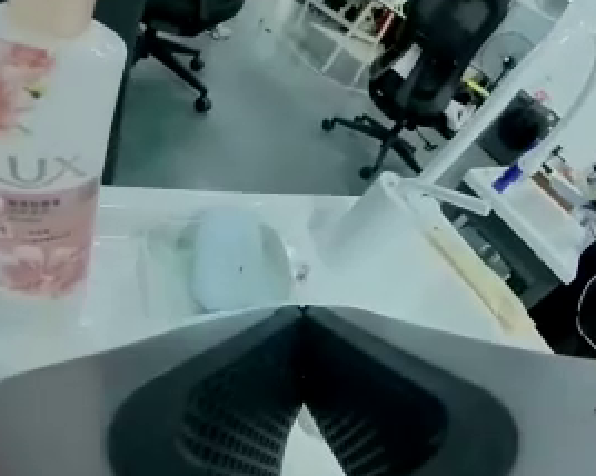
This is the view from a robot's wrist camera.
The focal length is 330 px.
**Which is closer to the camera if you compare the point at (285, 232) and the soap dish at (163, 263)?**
the soap dish at (163, 263)

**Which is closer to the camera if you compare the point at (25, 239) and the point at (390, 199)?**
the point at (25, 239)

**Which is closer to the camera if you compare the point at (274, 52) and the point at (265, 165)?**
the point at (265, 165)

